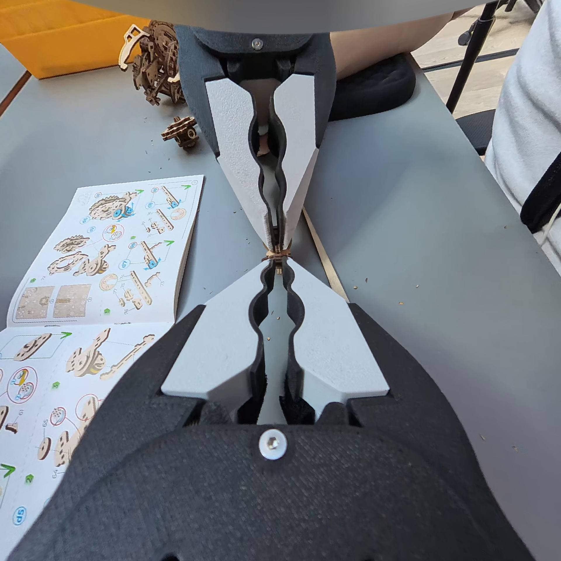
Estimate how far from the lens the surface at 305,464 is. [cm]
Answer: It's roughly 4.7 cm from the lens.
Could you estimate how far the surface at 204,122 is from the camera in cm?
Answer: Looks like 13.7 cm.
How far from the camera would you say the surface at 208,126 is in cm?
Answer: 13.8 cm.
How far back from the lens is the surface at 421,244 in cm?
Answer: It's about 17.9 cm away.
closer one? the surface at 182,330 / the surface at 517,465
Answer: Closer: the surface at 182,330
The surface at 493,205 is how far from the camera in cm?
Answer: I'd estimate 18.6 cm.
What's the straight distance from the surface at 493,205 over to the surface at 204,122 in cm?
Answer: Around 22.0 cm, point to point.
